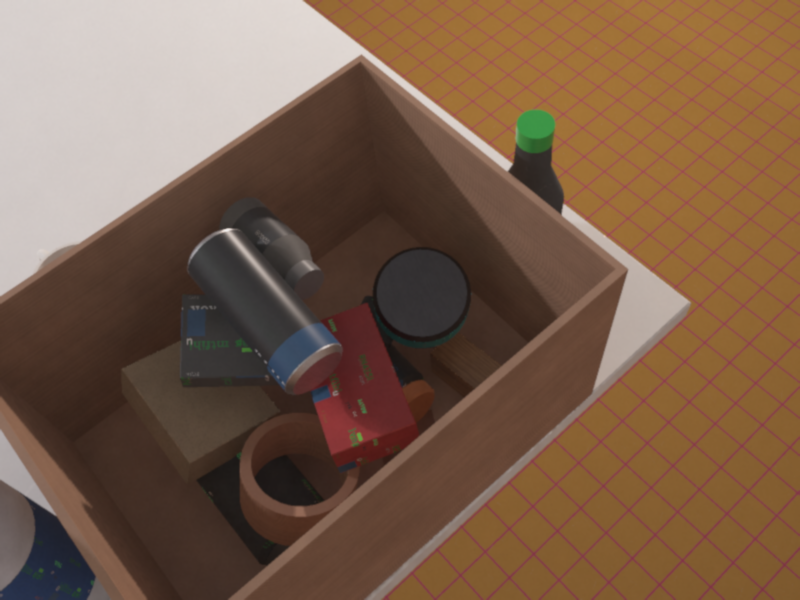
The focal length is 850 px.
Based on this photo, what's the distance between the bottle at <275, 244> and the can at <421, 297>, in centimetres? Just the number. 13.4
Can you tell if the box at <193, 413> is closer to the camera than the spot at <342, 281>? yes
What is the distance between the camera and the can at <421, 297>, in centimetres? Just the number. 72.6
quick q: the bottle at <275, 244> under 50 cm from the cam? no
